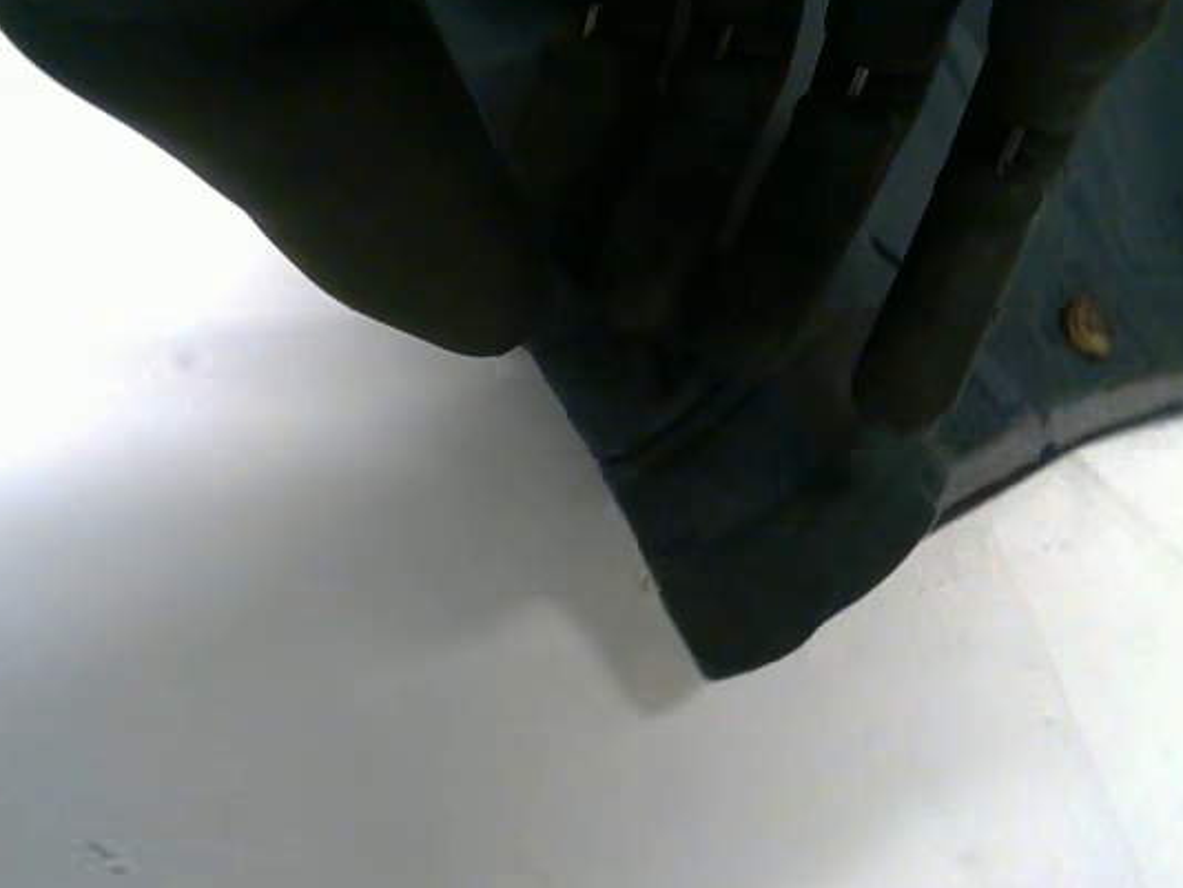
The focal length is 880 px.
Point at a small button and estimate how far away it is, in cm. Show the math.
Position in the image: (1084, 324)
Endpoints: (1072, 300), (1102, 359)
Apparent size = √((1102 − 1072)² + (359 − 300)²) = 66 px
Real size ≈ 2.1 cm
Distance from the camera = focal length × real size ÷ apparent size = 880 × 2.1 ÷ 66 = 28.0 cm
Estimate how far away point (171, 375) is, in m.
0.16
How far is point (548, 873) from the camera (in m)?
0.15
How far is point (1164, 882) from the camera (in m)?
0.21
